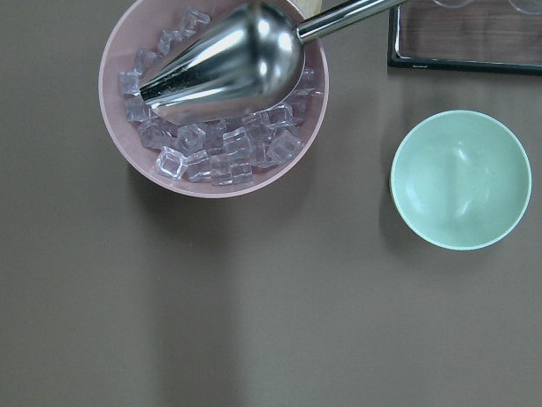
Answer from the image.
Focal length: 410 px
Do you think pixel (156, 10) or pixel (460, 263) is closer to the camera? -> Pixel (156, 10).
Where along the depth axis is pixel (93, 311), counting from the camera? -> 44.1 cm.
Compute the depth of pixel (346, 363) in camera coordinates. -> 43.6 cm.
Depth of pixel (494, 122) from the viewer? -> 39.4 cm.
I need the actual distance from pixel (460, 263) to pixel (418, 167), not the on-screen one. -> 11.3 cm.
